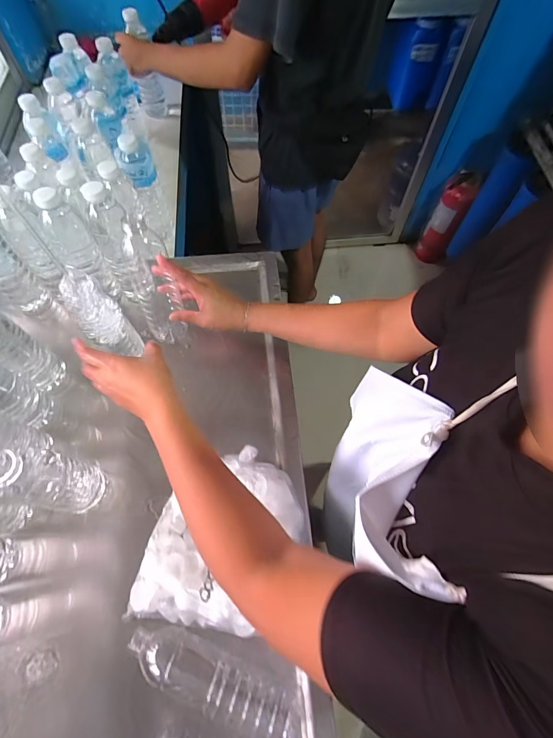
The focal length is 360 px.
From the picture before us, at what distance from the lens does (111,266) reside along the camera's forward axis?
0.580 meters

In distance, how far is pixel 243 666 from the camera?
0.424 meters

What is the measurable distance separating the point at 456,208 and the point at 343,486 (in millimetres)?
1563

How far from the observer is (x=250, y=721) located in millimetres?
408

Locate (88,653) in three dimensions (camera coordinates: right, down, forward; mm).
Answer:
(-250, 377, 474)

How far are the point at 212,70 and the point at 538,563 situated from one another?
89.1 centimetres

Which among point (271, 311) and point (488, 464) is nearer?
point (488, 464)

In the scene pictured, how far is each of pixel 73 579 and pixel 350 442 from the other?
1.559ft

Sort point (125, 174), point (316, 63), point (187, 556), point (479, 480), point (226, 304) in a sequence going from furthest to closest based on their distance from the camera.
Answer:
point (316, 63) → point (125, 174) → point (226, 304) → point (187, 556) → point (479, 480)

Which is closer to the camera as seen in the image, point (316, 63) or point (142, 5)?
point (316, 63)

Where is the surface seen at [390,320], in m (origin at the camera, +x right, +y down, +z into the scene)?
(0.148, -0.063, 0.466)

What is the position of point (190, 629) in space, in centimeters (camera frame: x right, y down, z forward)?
(-10.4, 31.7, 43.5)

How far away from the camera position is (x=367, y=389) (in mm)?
386

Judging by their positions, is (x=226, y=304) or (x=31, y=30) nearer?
(x=226, y=304)

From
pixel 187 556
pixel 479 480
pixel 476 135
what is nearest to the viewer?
pixel 479 480

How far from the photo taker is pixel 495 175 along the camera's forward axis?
128.7cm

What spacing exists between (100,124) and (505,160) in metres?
1.293

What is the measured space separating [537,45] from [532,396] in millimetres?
1603

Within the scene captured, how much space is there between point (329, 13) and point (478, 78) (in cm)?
91.9

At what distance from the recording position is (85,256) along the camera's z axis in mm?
567

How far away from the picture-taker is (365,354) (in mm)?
513

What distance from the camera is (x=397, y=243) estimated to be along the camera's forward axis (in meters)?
1.919

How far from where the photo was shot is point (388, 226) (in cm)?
196.4
